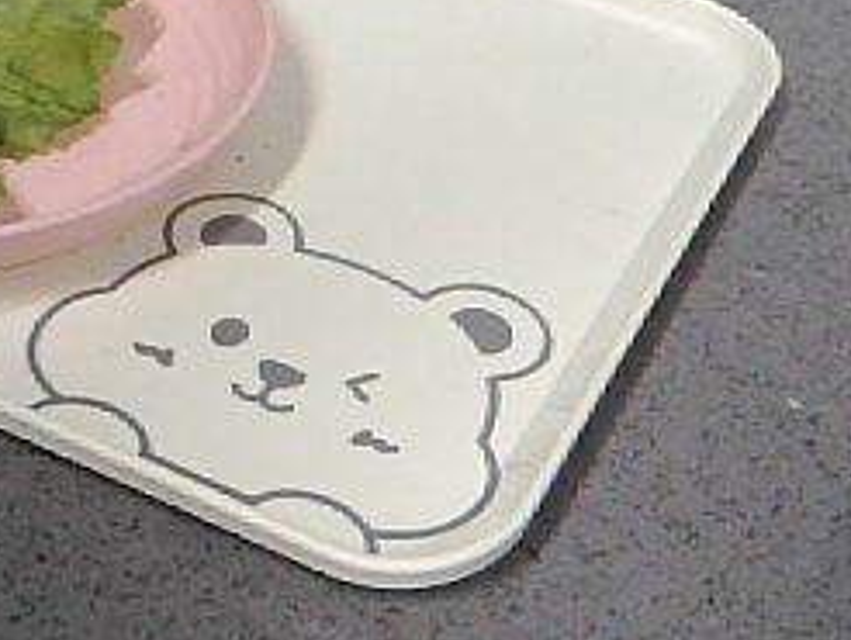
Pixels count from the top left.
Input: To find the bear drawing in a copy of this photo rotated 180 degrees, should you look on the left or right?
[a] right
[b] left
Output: [a] right
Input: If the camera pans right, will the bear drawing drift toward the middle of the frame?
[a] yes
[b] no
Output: [b] no
